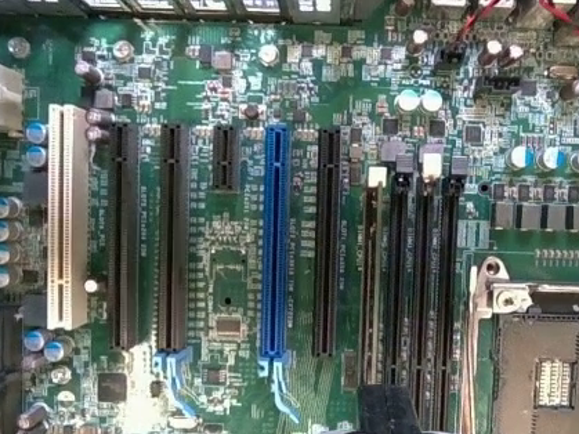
Q1. What's the distance from my viewpoint to point 328,64? (Unit: cm) Leave out the unit.
A1. 21.9

Q2. i need the depth for point 547,122
(Unit: cm) Leave out the unit.
A2. 21.1

Q3. i need the depth for point 488,11
(Unit: cm) Leave out the unit.
A3. 20.5

